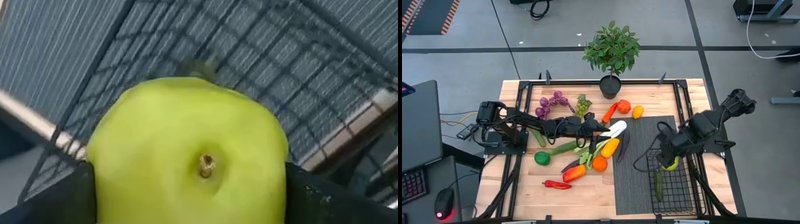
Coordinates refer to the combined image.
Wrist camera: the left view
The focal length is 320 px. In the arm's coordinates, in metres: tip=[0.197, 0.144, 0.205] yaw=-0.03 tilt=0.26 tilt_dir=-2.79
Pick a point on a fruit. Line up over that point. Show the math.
Fruit: at (188, 176)
Going straight down, the gripper lands at: (192, 174)
Offset right in the image ~ 0.001 m
Offset up in the image ~ 0.007 m
Image right, in the arm's axes = (cos(yaw), sin(yaw)) = (cos(-0.03), sin(-0.03)) = (1.000, -0.030)
Image up, in the arm's axes = (-sin(yaw), cos(yaw)) = (0.030, 1.000)
Move = offset right * image right + offset up * image up = 0.001 * (1.000, -0.030) + 0.007 * (0.030, 1.000) = (0.001, 0.007) m
New position = tip + move = (0.197, 0.144) + (0.001, 0.007) = (0.198, 0.151) m
Distance to move = sqrt(0.001**2 + 0.007**2) = 0.007 m
Lined up already (within 0.02 m)? 0.007 < 0.02, so yes
